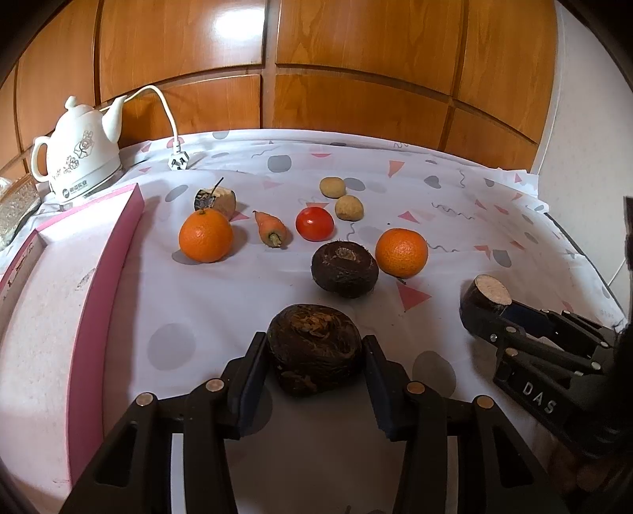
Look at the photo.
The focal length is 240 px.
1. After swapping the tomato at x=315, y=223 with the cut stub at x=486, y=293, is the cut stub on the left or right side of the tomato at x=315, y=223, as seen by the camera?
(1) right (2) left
2
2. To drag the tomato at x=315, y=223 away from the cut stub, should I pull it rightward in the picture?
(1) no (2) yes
1
